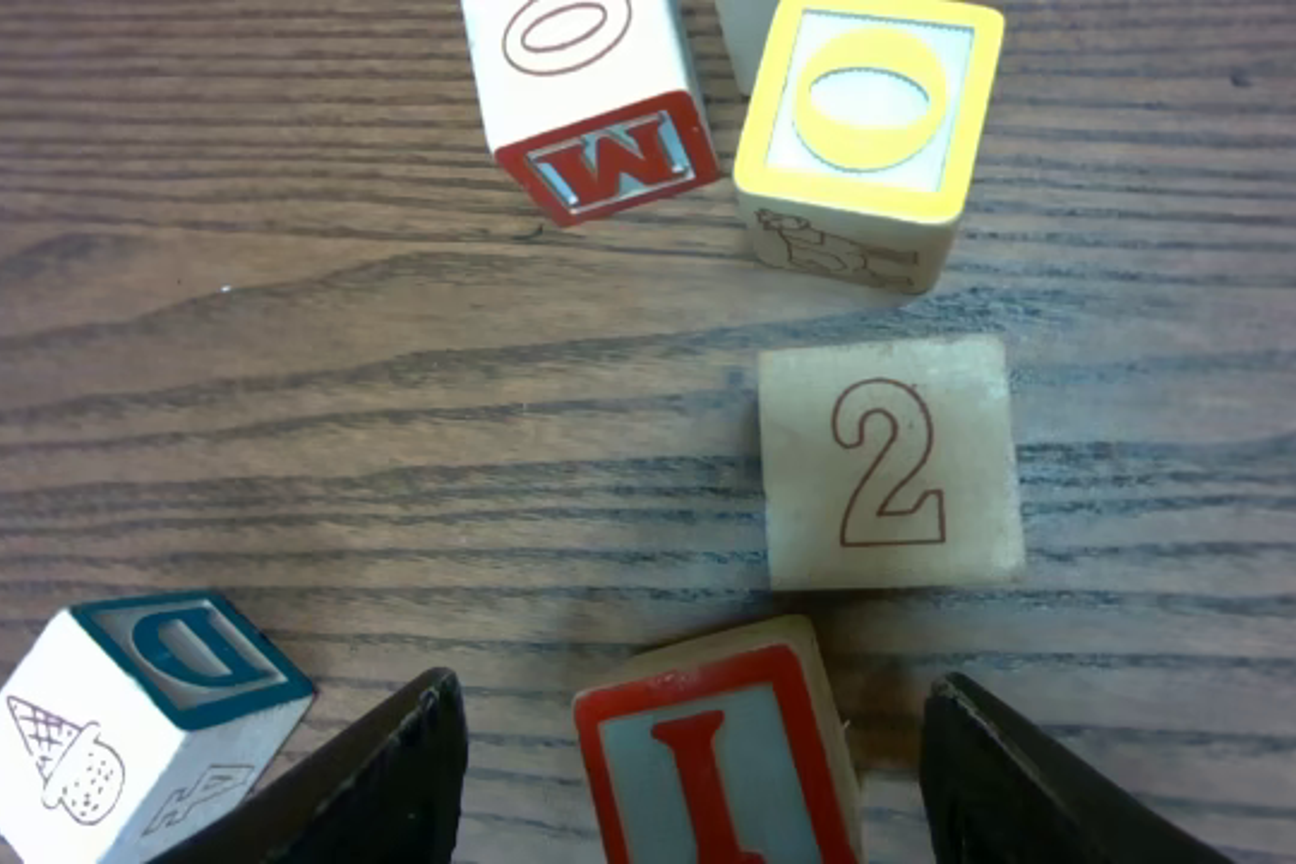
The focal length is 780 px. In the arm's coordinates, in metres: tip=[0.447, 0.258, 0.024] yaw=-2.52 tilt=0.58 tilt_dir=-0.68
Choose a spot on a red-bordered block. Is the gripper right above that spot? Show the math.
Red-bordered block: at (630, 157)
Where the gripper would land: (687, 714)
Offset right in the image ≈ -0.012 m
Offset up in the image ≈ 0.080 m
Image right, in the arm's axes = (cos(yaw), sin(yaw)) = (cos(-2.52), sin(-2.52)) = (-0.813, -0.582)
Image up, in the arm's axes = (-sin(yaw), cos(yaw)) = (0.582, -0.813)
Move = offset right × image right + offset up × image up = -0.012 × (-0.813, -0.582) + 0.080 × (0.582, -0.813) = (0.056, -0.058) m
Goal = tip + move = (0.447, 0.258) + (0.056, -0.058) = (0.503, 0.200) m
Length of the move = √(0.056² + (-0.058)²) = 0.081 m
Lined up (within 0.02 m)? 0.081 ≥ 0.02, so no
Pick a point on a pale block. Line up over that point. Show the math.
Pale block: at (865, 123)
Where the gripper would land: (687, 714)
Offset right in the image ≈ 0.023 m
Offset up in the image ≈ 0.075 m
Image right, in the arm's axes = (cos(yaw), sin(yaw)) = (cos(-2.52), sin(-2.52)) = (-0.813, -0.582)
Image up, in the arm's axes = (-sin(yaw), cos(yaw)) = (0.582, -0.813)
Move = offset right × image right + offset up × image up = 0.023 × (-0.813, -0.582) + 0.075 × (0.582, -0.813) = (0.025, -0.074) m
Goal = tip + move = (0.447, 0.258) + (0.025, -0.074) = (0.472, 0.184) m
Length of the move = √(0.025² + (-0.074)²) = 0.078 m
Already lined up (within 0.02 m)? 0.078 ≥ 0.02, so no
